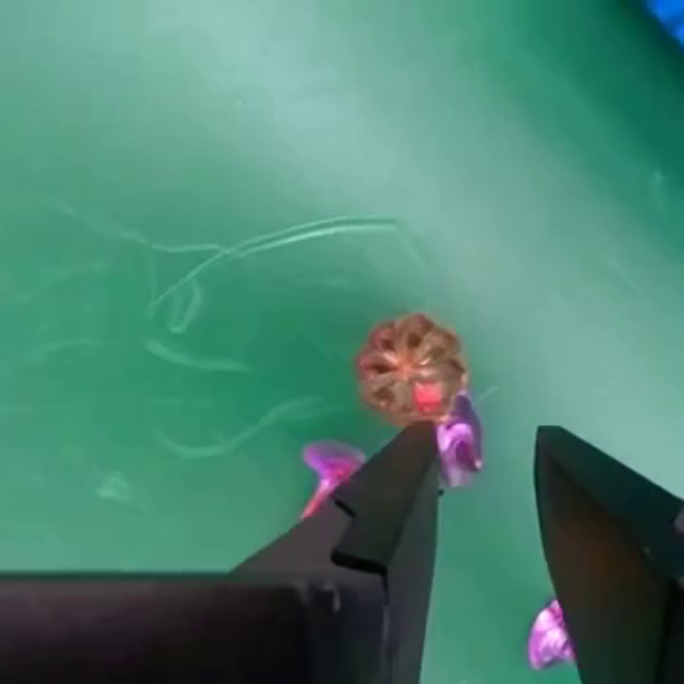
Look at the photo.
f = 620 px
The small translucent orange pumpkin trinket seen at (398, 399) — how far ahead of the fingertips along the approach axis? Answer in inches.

The small translucent orange pumpkin trinket seen at (398, 399): 0.9 in.

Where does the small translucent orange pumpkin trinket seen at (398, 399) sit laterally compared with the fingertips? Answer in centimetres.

1.8 cm left or so.

